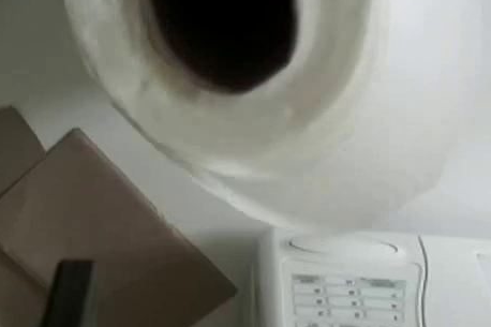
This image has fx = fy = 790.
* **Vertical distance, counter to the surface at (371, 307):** 4.4 inches
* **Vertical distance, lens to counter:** 19.0 inches
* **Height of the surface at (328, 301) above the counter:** 4.3 inches
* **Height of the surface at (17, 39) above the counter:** 0.0 inches
